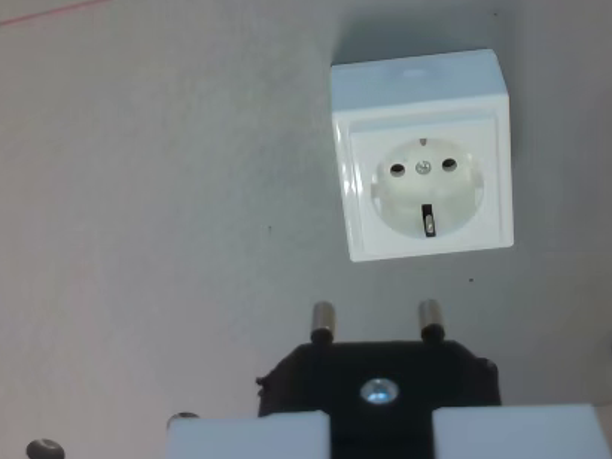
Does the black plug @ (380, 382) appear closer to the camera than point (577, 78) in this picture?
Yes

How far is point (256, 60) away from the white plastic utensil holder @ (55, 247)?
No white plastic utensil holder in this image

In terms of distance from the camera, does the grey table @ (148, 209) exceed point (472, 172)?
Yes

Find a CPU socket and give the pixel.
Not in this picture

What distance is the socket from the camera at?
320 mm

